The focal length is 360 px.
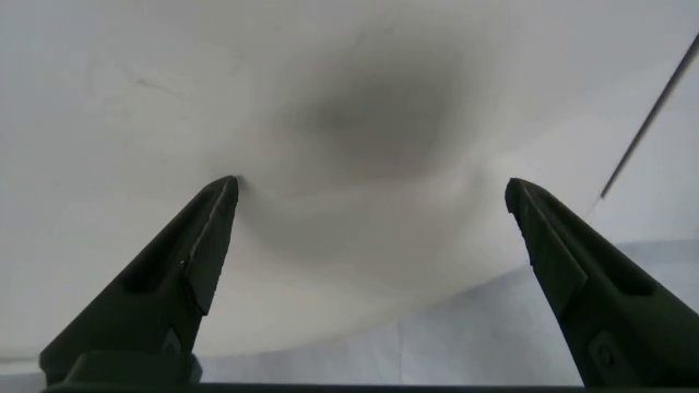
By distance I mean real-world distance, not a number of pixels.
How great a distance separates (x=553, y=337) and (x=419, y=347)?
0.218 m

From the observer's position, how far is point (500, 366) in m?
0.583

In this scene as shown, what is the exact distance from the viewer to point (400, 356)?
0.658 metres

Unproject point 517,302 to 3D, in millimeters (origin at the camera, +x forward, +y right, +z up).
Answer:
(603, 286, -180)

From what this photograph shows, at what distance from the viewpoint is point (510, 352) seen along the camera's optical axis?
1.915ft

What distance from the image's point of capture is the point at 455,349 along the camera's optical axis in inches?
24.46

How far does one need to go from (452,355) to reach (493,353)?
67mm

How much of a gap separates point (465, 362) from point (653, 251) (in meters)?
0.340

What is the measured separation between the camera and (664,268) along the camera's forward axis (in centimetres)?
53.3

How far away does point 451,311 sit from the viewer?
2.116 feet

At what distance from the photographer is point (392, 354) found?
665 millimetres

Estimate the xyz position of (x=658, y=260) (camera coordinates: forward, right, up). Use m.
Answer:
(0.540, 0.471, -0.097)

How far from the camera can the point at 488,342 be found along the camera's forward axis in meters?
0.603

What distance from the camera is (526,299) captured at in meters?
0.598

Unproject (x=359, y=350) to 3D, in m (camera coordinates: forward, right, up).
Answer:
(0.694, 0.024, -0.300)
